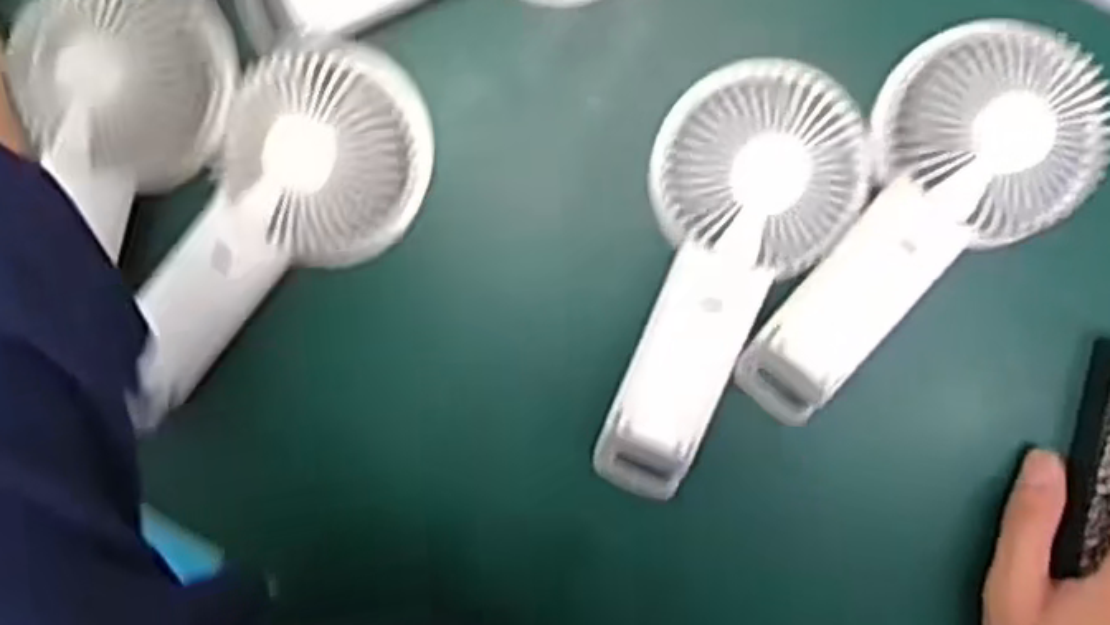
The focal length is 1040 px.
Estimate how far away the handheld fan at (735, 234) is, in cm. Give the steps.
Edge pixels: (841, 85), (592, 465)
Physical size ≈ 18.9 cm
Size in pixels = √((841 - 592)² + (465 - 85)²) = 454 px
Depth = focal length × physical size / size in pixels = 1040 × 18.9 / 454 = 43.3 cm
